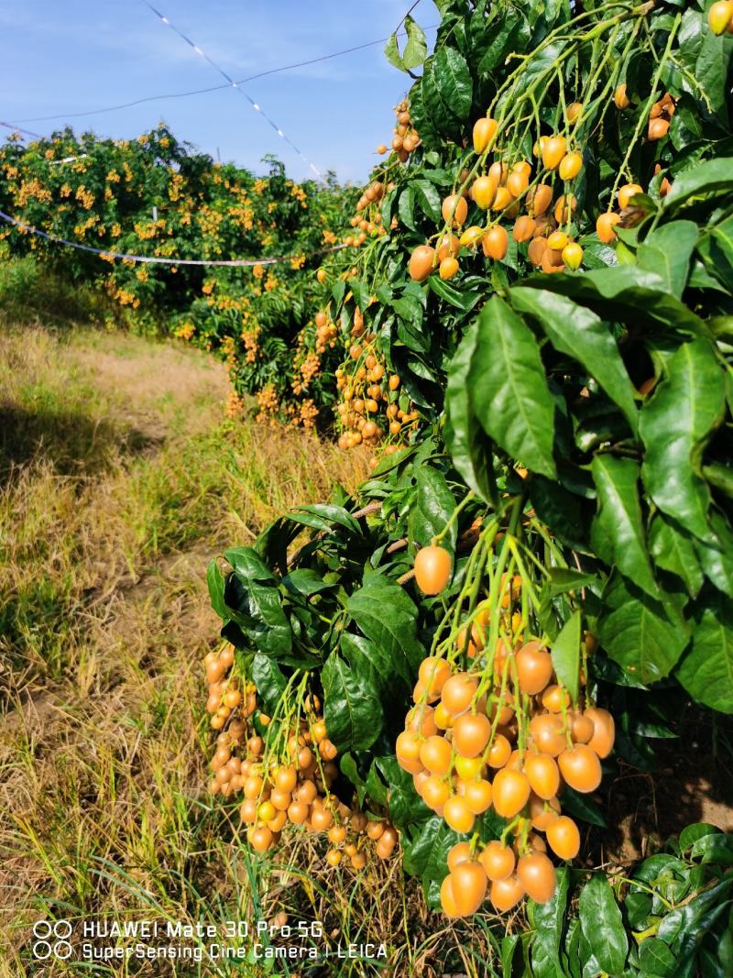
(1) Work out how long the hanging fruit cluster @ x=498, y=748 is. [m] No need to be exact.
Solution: 0.22 meters.
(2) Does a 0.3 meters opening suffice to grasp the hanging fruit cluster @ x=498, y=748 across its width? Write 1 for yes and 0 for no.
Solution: 1
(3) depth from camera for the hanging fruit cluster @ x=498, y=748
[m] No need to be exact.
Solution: 0.46 meters.
